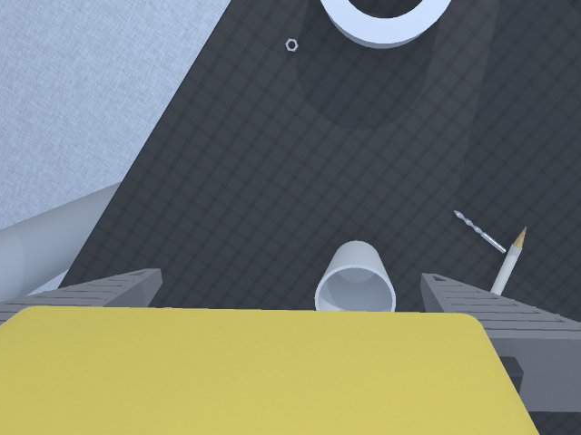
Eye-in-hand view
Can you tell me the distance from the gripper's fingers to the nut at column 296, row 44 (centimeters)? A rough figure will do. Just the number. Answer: 29
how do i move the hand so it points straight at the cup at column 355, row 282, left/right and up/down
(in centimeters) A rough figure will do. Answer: right 3, down 15
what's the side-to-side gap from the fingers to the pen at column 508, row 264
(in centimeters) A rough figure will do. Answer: right 18
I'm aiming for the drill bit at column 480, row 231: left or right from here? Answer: right
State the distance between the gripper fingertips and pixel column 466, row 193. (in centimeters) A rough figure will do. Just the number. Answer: 31
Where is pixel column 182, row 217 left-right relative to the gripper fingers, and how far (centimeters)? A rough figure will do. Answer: left 15
